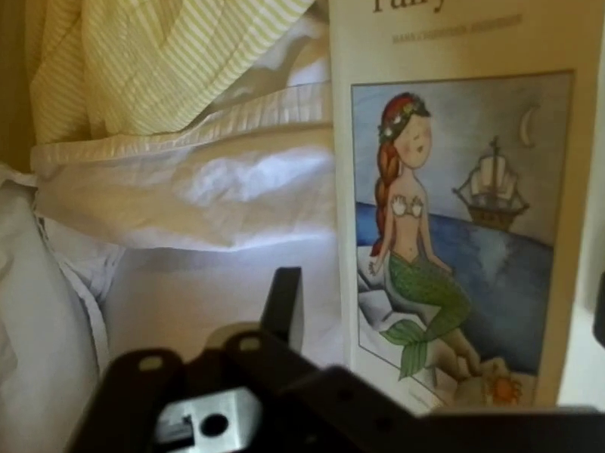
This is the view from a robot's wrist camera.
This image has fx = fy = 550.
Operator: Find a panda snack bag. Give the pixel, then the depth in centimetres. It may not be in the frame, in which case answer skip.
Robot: skip
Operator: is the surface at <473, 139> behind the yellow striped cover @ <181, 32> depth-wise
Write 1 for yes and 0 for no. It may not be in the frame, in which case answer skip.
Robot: 0
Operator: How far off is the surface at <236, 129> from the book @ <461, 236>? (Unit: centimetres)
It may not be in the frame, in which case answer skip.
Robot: 20.1 cm
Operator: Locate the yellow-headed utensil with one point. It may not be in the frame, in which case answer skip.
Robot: skip
